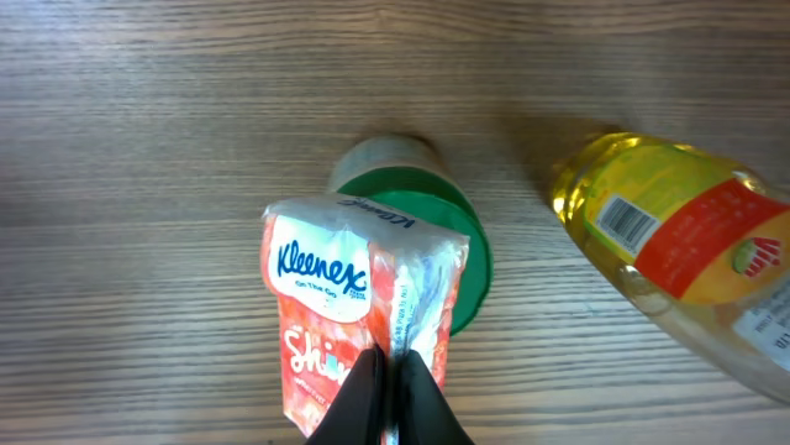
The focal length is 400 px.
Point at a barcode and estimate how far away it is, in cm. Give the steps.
Location: (626, 223)
Edge pixels: (614, 240), (637, 208)
Size in the image = sqrt((637 - 614)^2 + (240 - 208)^2) = 39 px
Real size: about 1.5 cm
Depth = focal length * real size / size in the image = 400 * 1.5 / 39 = 15.4 cm
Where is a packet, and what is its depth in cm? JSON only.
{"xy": [363, 265], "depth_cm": 9.3}
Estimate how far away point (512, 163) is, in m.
0.210
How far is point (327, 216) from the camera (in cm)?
10.3
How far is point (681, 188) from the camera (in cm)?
14.2
